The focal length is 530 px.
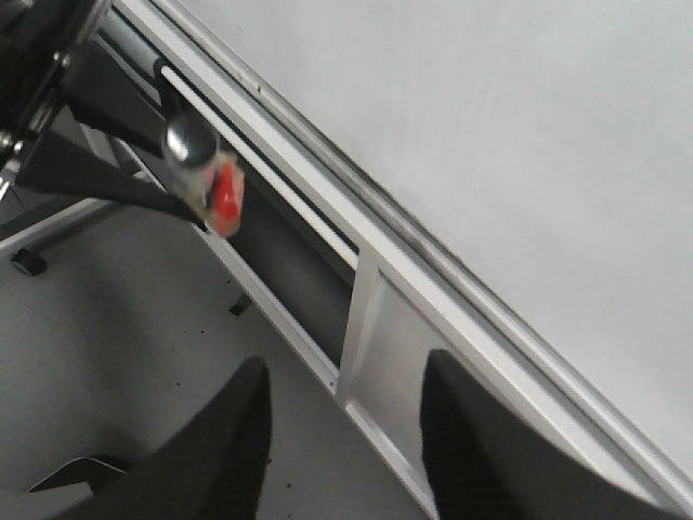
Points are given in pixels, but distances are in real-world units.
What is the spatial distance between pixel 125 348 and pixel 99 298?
0.463ft

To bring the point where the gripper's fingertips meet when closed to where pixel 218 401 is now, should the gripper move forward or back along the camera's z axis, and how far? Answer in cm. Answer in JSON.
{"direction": "back", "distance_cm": 2.7}

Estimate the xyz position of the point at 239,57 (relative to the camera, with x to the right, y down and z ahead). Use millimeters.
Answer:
(-78, -134, 374)

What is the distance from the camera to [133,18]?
0.494m

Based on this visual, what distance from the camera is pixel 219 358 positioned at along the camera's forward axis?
1.112 meters

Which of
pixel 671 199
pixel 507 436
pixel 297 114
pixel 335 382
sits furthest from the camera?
pixel 335 382

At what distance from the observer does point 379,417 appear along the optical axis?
0.616 meters

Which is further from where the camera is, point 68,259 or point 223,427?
point 68,259

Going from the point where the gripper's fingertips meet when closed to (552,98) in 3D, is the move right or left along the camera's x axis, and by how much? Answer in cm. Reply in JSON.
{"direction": "right", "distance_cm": 7.3}

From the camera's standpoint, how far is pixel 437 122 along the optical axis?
24.9 cm

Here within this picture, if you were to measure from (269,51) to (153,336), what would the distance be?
0.928 m

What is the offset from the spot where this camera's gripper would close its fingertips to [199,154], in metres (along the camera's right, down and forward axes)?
(-0.042, -0.057, 0.027)

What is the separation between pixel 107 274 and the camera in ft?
3.948

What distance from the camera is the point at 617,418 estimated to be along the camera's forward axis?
0.262 meters

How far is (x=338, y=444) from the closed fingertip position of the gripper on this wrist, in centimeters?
97.1

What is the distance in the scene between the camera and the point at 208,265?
1228mm

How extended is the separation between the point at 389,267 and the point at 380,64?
144mm

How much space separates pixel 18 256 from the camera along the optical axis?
1.171 m

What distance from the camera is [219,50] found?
1.265 feet

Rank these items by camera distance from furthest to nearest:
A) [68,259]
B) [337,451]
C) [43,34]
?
[68,259]
[337,451]
[43,34]

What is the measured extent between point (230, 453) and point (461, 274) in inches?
9.34

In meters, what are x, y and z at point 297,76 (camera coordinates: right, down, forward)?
(-0.033, -0.105, 0.325)

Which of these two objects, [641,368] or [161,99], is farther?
[161,99]

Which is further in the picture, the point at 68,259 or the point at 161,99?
the point at 68,259

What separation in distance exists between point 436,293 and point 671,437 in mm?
148

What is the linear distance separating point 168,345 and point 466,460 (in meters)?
1.125

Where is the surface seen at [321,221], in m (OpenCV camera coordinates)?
(-0.024, -0.022, 0.437)
